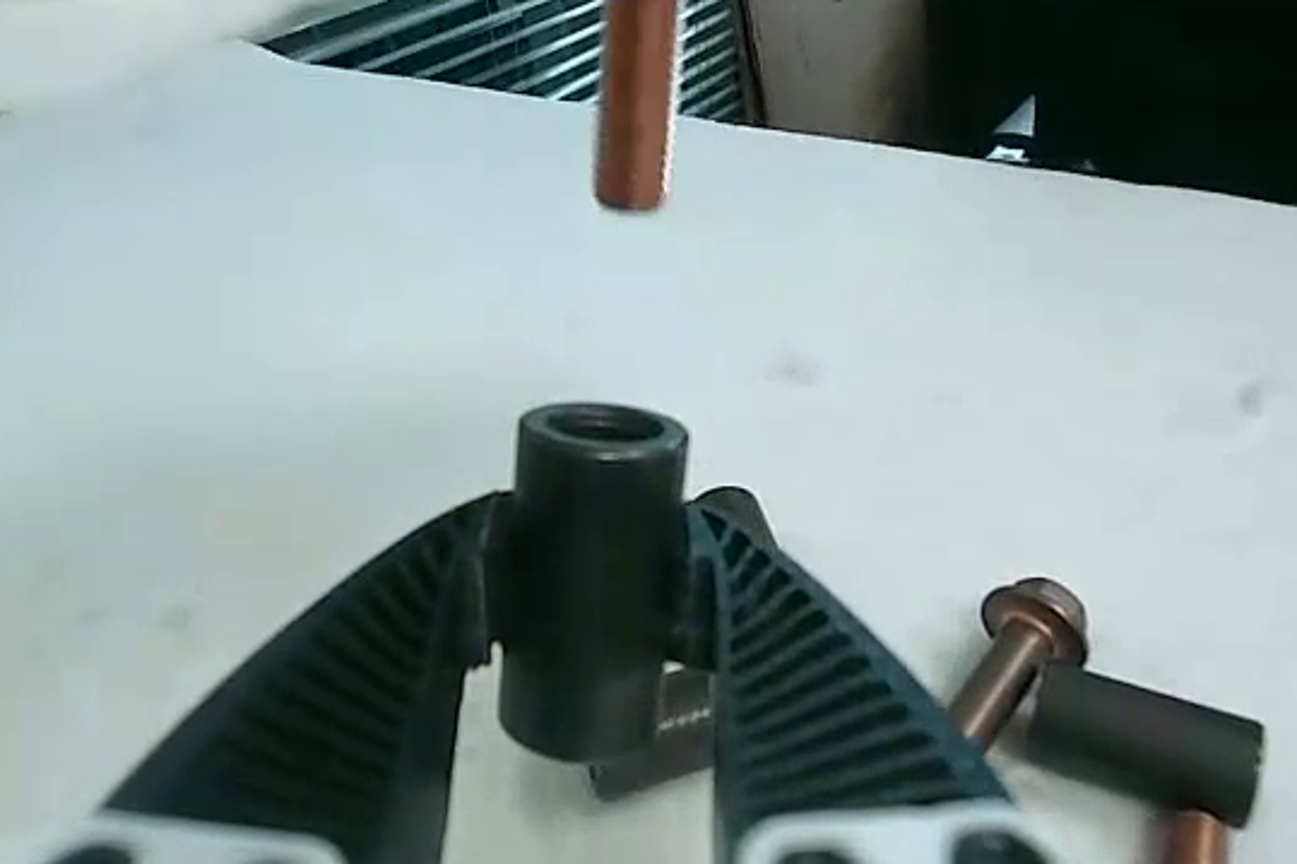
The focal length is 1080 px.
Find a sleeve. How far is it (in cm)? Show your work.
Location: (593, 593)
Edge pixels: (581, 761), (594, 402)
Span in the image = √((594 − 581)² + (761 − 402)²) = 359 px
Real span ≈ 4.0 cm
Distance = focal length × real span ÷ span in the image = 1080 × 4.0 ÷ 359 = 12.0 cm
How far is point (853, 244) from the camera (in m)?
0.391
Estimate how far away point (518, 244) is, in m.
0.412
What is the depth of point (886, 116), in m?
1.647
